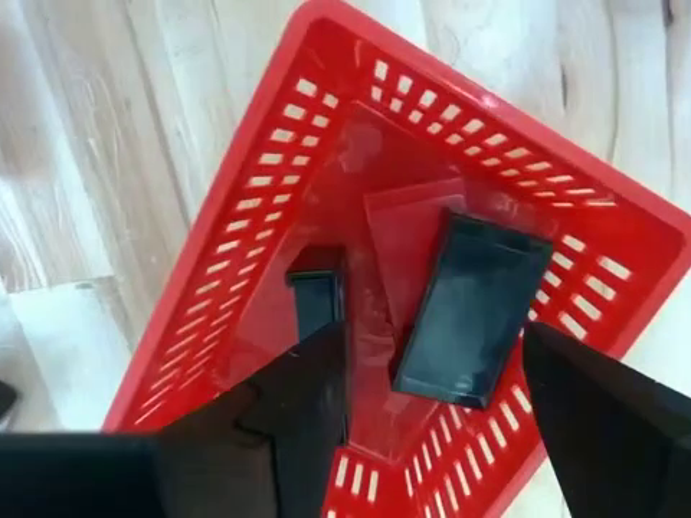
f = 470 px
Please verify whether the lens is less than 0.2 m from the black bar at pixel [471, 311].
yes
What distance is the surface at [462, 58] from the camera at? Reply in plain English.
Judging by eye, the surface at [462, 58] is 0.155 m from the camera.
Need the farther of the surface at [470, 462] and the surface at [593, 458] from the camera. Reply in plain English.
Comparing the surface at [593, 458] and the surface at [470, 462], the more distant object is the surface at [470, 462].
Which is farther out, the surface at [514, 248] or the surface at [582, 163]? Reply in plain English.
Depth comparison of the surface at [514, 248] and the surface at [582, 163]: the farther is the surface at [514, 248].
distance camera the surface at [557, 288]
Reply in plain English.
Measured from the camera, the surface at [557, 288] is 0.146 m away.
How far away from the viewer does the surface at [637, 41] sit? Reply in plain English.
The surface at [637, 41] sits 0.148 m from the camera.
